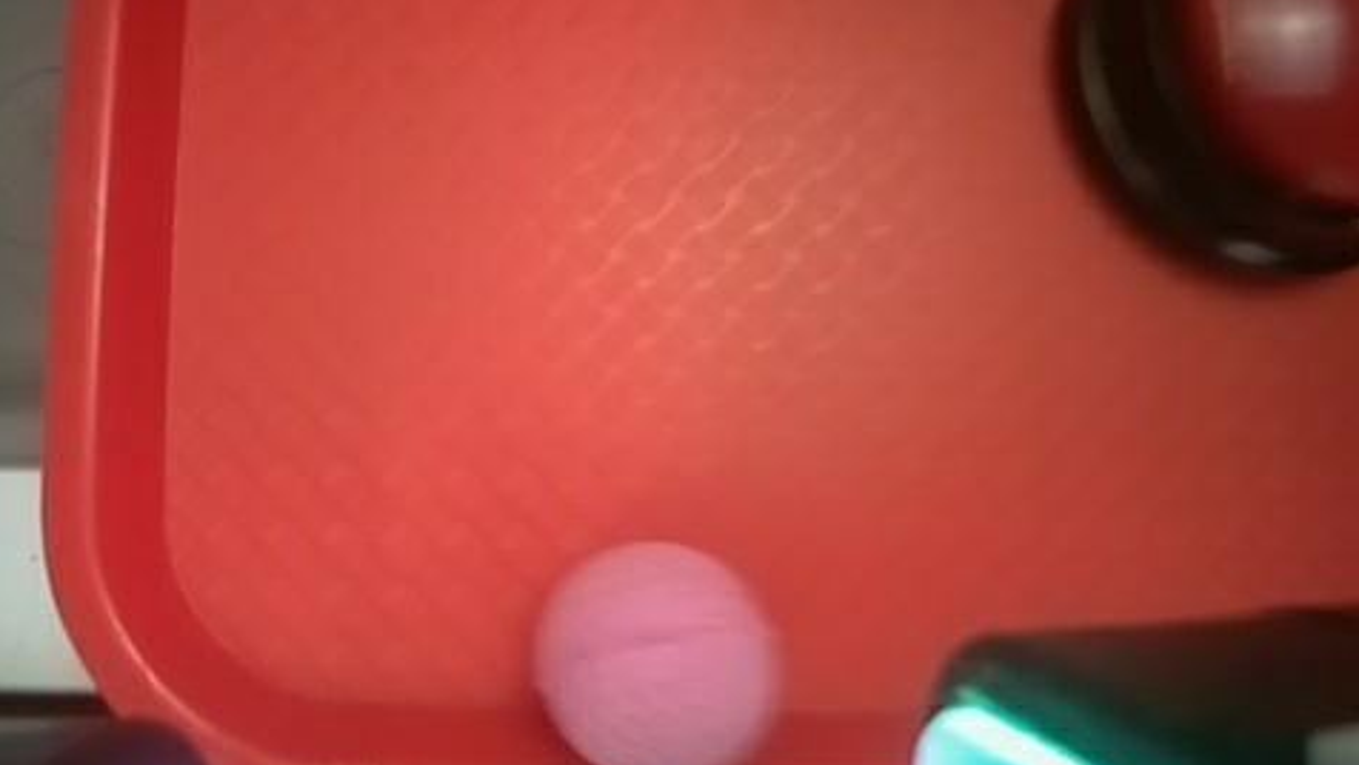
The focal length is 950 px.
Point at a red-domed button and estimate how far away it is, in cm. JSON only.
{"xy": [1320, 44], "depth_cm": 16.8}
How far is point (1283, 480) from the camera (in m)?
0.20
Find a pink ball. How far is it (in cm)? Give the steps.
Position in the image: (658, 657)
Edge pixels: (535, 665), (780, 665)
Span in the image = 780 - 535 = 245 px
Physical span: about 4.3 cm
Depth = focal length * physical span / span in the image = 950 * 4.3 / 245 = 16.7 cm
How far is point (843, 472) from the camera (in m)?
0.20
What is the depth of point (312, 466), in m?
0.20
